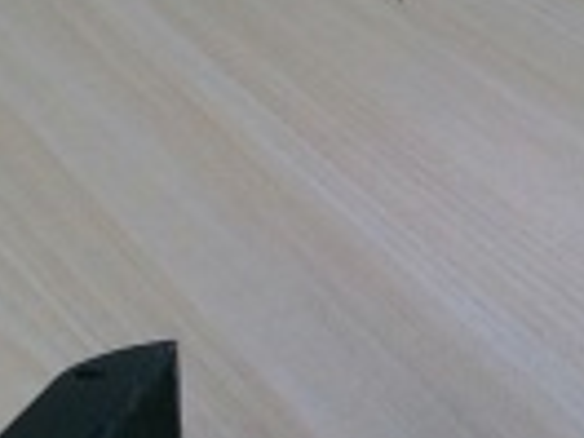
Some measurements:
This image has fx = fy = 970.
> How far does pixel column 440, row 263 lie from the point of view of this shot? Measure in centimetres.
17.3 centimetres
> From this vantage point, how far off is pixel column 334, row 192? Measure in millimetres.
190 millimetres
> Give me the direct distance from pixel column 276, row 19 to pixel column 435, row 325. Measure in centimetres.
9.6 centimetres
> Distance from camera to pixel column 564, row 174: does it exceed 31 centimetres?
no
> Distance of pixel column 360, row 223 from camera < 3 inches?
no
